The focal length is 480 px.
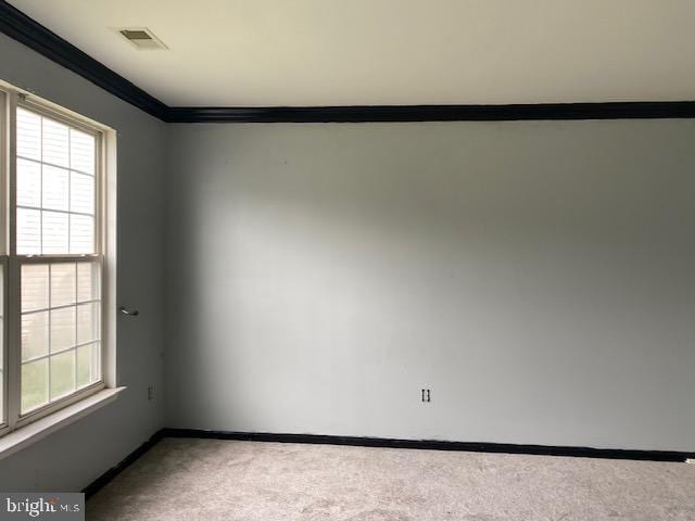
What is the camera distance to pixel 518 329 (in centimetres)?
345

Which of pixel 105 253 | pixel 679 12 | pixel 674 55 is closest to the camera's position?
pixel 679 12

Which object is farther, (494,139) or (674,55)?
(494,139)

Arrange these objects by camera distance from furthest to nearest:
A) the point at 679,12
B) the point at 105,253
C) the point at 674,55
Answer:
the point at 105,253, the point at 674,55, the point at 679,12

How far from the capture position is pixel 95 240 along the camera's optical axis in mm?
2943

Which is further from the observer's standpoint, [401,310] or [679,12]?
[401,310]

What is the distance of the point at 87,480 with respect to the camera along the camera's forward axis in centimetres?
270

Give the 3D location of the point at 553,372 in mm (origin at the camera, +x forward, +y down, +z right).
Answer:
(3420, 803, 1471)

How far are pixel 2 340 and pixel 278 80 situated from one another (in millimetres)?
2031

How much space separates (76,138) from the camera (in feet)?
8.98

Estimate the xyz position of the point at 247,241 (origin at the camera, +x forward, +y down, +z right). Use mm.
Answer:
(3596, -143, -755)

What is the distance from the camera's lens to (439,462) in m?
3.25

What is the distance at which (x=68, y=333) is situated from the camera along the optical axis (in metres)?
2.68

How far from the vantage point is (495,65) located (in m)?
2.69

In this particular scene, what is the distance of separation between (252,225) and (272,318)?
716mm

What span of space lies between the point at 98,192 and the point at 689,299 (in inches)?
157

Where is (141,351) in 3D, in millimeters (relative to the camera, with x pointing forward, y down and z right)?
(3322, 630, -1429)

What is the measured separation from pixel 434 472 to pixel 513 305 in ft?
4.17

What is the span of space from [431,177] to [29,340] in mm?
2651

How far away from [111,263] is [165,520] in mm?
1527

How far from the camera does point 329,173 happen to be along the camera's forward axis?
140 inches

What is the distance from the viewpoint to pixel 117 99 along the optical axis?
2984 mm

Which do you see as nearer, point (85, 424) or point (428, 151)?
point (85, 424)
